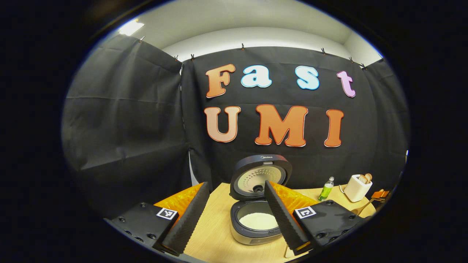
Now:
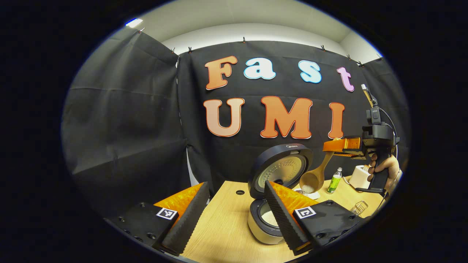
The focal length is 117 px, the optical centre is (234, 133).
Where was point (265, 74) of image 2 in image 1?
[261, 82]
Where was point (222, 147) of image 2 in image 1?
[220, 152]
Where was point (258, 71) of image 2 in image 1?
[254, 79]
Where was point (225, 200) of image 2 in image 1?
[217, 201]
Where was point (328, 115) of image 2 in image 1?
[324, 122]
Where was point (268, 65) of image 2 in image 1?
[265, 73]
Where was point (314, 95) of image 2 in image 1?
[311, 103]
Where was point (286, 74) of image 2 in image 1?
[282, 81]
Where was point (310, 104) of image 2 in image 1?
[305, 112]
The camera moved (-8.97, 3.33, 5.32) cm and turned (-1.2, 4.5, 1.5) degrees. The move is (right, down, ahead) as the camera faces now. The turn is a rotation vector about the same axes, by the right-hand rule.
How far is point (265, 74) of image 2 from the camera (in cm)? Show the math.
In image 1: (261, 82)
Lens distortion: too large to triangulate
Depth by eye ≈ 70.5 cm
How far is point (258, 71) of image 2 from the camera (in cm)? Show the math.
In image 1: (254, 79)
Lens distortion: too large to triangulate
Depth by eye ≈ 71.2 cm
